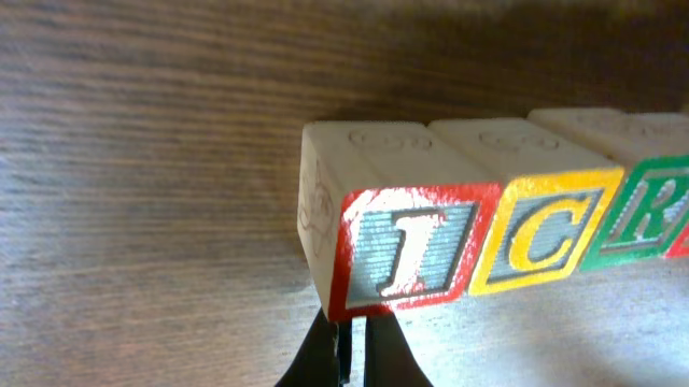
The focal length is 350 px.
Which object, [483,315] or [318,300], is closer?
[318,300]

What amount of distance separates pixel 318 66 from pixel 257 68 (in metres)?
0.01

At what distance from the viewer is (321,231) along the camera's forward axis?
0.07 m

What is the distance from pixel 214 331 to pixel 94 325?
30mm

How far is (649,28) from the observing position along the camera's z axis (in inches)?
3.53

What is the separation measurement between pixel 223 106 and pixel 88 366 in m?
0.08

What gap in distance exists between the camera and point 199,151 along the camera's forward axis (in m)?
0.07

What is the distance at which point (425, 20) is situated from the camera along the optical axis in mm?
73

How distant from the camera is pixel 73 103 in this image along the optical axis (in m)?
0.06

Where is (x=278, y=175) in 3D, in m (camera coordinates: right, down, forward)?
(-0.015, -0.004, 0.081)

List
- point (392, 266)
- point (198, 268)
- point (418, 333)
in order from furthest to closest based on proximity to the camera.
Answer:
point (418, 333)
point (198, 268)
point (392, 266)

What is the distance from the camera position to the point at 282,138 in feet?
0.25

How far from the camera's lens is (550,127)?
0.290 feet

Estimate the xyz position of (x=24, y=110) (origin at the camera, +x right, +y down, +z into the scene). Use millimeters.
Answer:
(-56, -15, 61)

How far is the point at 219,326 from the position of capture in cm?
10.0

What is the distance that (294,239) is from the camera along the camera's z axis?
92 millimetres

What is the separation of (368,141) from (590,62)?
0.217 feet

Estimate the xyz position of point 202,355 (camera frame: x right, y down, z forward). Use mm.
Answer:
(-43, 48, 104)

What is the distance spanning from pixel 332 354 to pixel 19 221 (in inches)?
2.68

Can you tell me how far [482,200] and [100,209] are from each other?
77mm

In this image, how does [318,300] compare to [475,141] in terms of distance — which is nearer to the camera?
[475,141]

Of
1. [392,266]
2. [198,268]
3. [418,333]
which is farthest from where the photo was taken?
[418,333]
